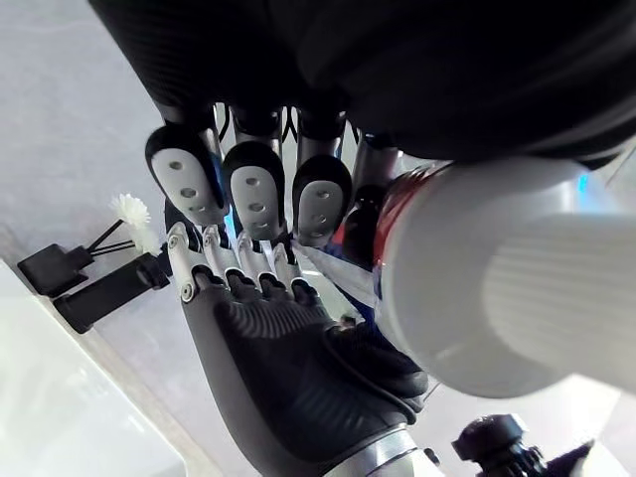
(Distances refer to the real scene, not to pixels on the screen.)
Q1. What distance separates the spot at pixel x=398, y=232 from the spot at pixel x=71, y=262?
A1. I get 15.6 inches.

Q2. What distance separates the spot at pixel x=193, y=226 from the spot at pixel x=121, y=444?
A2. I get 11.2 inches.

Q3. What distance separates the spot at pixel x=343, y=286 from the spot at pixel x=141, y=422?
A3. I get 14.0 inches.

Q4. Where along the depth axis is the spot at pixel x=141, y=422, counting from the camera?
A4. The camera is 13.4 inches from the spot at pixel x=141, y=422.

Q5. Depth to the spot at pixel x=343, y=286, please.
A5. It's about 5.0 inches away.

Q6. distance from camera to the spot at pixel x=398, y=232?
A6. Close to 2.7 inches.

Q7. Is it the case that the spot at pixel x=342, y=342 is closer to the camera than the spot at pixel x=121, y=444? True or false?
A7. true

